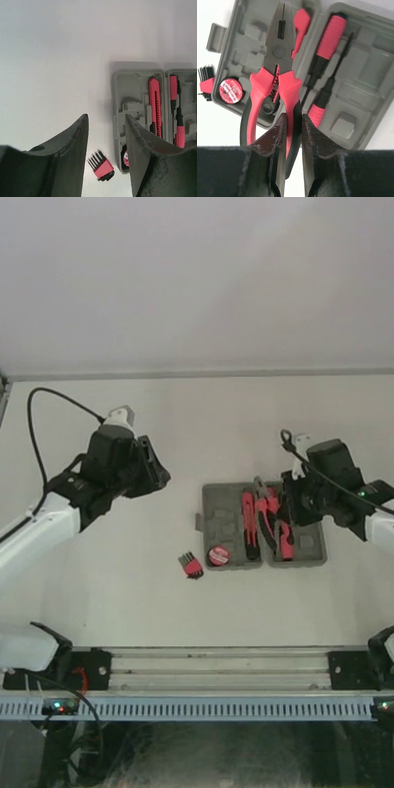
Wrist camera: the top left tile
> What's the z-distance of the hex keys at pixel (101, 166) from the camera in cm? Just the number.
30.3
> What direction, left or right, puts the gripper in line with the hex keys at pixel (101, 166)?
left
